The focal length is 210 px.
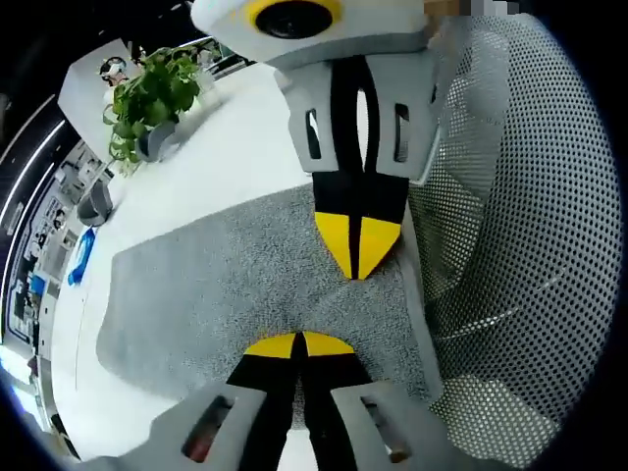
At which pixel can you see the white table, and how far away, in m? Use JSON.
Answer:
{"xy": [231, 147], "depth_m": 0.303}

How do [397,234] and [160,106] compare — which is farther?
[160,106]

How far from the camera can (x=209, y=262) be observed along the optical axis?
0.585 ft

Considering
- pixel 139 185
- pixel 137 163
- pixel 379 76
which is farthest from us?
pixel 137 163

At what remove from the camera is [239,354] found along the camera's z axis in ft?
0.41

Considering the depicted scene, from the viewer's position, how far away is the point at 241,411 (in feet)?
0.14

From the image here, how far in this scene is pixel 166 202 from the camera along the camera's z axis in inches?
10.97

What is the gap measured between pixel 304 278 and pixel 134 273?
24.3 cm

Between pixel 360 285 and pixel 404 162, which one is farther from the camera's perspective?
pixel 360 285

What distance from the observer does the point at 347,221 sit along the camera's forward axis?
0.11 metres

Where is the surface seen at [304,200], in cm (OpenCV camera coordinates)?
(-0.3, -3.4, 18.6)

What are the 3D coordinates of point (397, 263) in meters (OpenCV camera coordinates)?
(0.064, 0.017, 0.136)

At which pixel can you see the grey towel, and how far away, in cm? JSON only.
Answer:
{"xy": [226, 286], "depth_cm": 16.0}

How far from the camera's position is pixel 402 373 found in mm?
94

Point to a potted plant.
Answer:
(152, 94)

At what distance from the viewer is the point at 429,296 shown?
12.2 cm

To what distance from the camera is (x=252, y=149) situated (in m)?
0.28

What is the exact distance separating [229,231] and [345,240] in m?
0.12

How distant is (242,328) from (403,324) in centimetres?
11.1

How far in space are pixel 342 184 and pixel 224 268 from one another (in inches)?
4.89
